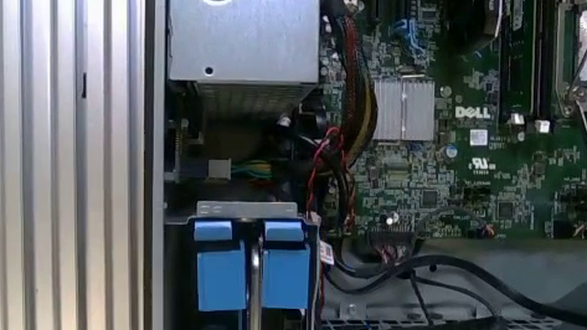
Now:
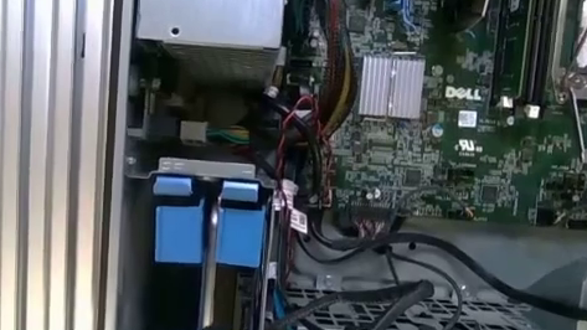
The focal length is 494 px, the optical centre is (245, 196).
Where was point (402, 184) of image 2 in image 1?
[420, 206]
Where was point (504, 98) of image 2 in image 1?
[515, 115]
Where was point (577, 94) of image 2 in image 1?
[584, 107]
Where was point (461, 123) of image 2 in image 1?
[472, 142]
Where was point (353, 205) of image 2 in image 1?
[372, 231]
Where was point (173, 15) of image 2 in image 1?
[206, 54]
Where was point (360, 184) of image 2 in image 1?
[378, 209]
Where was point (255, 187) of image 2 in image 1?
[298, 226]
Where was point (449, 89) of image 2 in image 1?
[459, 109]
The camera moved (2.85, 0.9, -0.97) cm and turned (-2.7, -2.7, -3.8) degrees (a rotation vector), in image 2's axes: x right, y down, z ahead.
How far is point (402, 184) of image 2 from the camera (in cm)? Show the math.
Same point in image 1: (420, 206)
Lens distortion: small
Corrected for the turn = (420, 206) rotated by (2.7, 2.7, 3.8) degrees = (446, 195)
Shift in x = 446 − 402 = 44 px
Pixels from centre = 446 − 245 = 201 px
Depth = (focal length × move right − pixels from centre × move ahead) ÷ shift = (494 × 2.85 − 201 × (-0.97)) ÷ 44 = (1407.9 − (-194.97)) ÷ 44 = 1602.87 ÷ 44 = 36.4 cm
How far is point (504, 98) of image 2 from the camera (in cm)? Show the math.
Same point in image 1: (515, 115)
Lens distortion: small
Corrected for the turn = (515, 115) rotated by (2.7, 2.7, 3.8) degrees = (554, 108)
Shift in x = 554 − 504 = 50 px
Pixels from centre = 554 − 245 = 309 px
Depth = (focal length × move right − pixels from centre × move ahead) ÷ shift = (494 × 2.85 − 309 × (-0.97)) ÷ 50 = (1407.9 − (-299.73)) ÷ 50 = 1707.63 ÷ 50 = 34.2 cm
